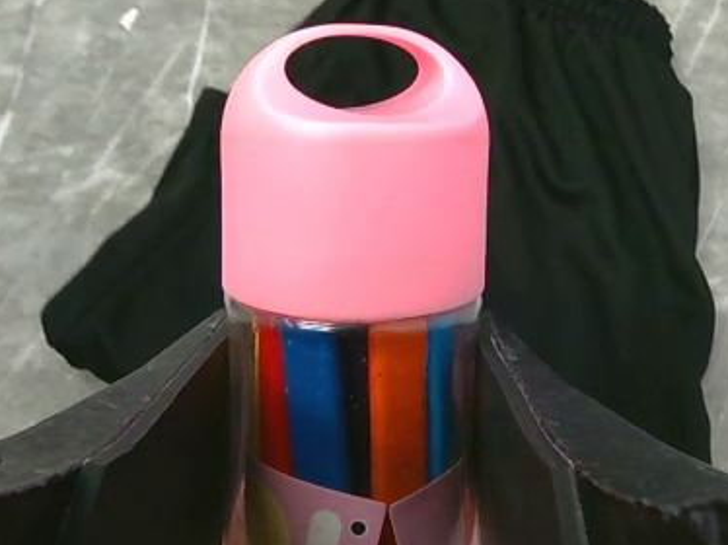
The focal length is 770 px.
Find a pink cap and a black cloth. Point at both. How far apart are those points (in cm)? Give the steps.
Pink cap: at (355, 209), depth ≈ 10.5 cm
Black cloth: at (596, 283), depth ≈ 33.1 cm
Gap across the image ≈ 10.0 cm
Depth gap = 33.1 - 10.5 = 22.6 cm
Total distance = √(gap across the image² + depth gap²) = √(10.0² + 22.6²) = 24.7 cm
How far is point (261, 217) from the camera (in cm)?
10.9
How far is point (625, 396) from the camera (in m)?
0.303
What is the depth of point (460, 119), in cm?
11.0
